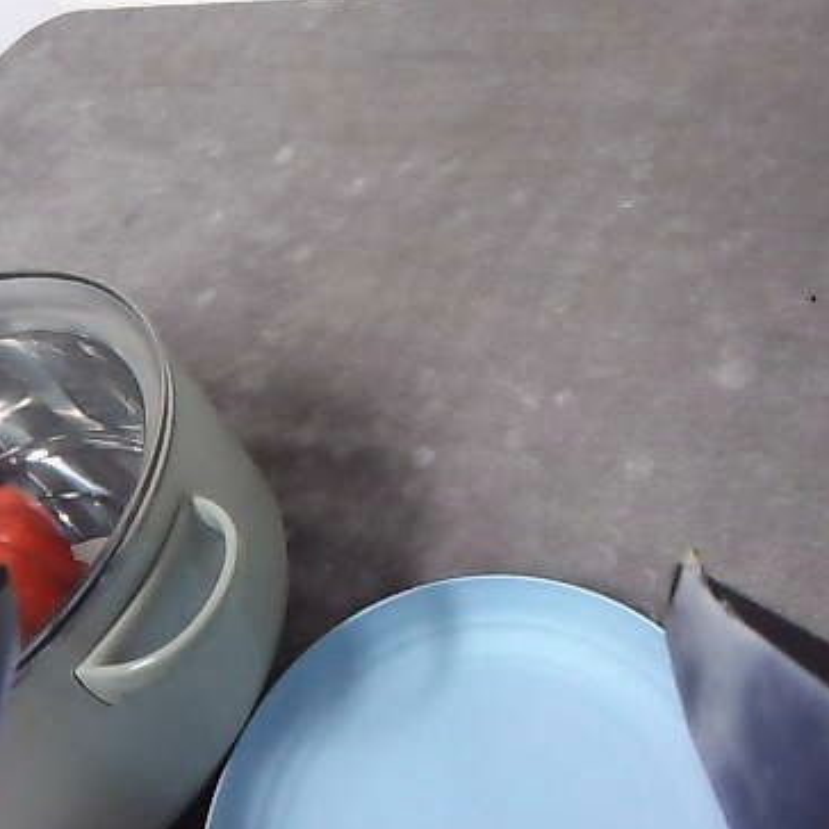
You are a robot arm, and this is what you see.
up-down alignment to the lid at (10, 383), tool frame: 9.7 centimeters down.
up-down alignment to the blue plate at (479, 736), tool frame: 19.3 centimeters down.
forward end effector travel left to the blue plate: 20.4 centimeters.
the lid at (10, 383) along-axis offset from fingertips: 33.4 centimeters.
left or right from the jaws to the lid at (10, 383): Left.
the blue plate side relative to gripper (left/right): Right.
